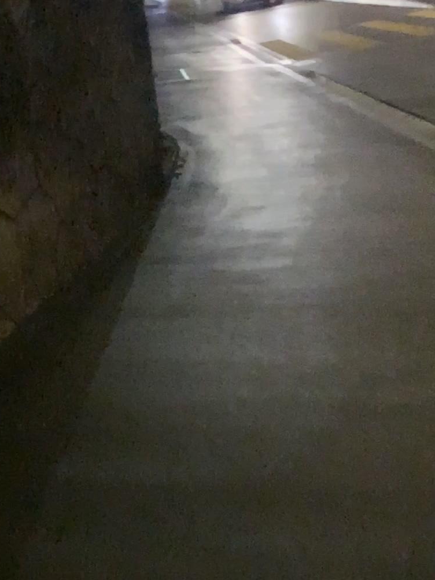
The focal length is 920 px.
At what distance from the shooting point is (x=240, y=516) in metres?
2.60

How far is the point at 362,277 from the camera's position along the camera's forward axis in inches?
176

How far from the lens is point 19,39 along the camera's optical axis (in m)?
4.42

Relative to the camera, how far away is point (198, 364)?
144 inches

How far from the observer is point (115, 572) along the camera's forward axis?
7.79 ft

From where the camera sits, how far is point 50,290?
4.62 m

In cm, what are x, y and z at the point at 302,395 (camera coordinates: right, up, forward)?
(31, -38, 333)

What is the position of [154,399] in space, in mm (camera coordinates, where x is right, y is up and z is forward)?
(-234, -406, 3377)

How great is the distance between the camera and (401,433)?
3014 mm

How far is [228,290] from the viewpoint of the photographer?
4.44 meters

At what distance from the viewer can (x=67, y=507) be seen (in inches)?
106
